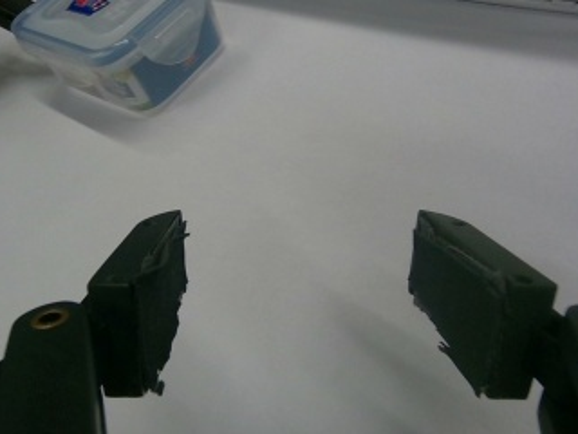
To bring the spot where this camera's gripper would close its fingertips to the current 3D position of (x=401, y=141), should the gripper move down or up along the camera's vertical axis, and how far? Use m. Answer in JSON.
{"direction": "up", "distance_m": 0.044}

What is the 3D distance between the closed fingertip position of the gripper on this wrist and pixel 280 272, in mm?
53

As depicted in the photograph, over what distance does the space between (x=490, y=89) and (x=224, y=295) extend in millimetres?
157

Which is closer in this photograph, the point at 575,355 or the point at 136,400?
the point at 575,355

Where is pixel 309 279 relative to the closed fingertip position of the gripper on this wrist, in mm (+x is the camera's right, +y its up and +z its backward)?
(6, -17, -47)

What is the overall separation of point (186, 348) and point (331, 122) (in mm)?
129

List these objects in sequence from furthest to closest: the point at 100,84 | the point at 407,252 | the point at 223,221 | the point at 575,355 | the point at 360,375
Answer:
the point at 100,84, the point at 223,221, the point at 407,252, the point at 360,375, the point at 575,355

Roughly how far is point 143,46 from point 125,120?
0.06 m

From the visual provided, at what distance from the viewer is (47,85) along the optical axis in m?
0.29

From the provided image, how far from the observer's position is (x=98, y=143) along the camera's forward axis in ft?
0.78

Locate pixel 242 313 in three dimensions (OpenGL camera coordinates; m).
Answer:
(-0.019, -0.039, -0.157)

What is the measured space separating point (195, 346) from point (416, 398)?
82 mm

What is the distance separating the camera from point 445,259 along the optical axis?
0.09 meters

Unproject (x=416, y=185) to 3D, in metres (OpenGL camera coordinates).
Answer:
(0.055, 0.014, -0.173)

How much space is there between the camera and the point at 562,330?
69 mm

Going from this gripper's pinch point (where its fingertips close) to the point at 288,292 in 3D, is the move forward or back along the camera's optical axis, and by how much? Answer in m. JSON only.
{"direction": "forward", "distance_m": 0.046}

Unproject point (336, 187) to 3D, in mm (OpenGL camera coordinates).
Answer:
(22, 14, -181)

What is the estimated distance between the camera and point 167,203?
0.652 ft

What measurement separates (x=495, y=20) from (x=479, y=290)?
20.0 cm

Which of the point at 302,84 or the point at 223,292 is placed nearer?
the point at 223,292

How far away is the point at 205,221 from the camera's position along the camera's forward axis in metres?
0.19

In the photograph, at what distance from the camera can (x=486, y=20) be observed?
219 millimetres

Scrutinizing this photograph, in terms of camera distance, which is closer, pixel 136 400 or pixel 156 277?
pixel 156 277

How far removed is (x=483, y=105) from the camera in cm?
18.8

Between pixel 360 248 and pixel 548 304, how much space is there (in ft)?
0.31

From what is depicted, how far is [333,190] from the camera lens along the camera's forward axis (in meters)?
0.18

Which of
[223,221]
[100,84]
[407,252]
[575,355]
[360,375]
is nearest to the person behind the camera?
[575,355]
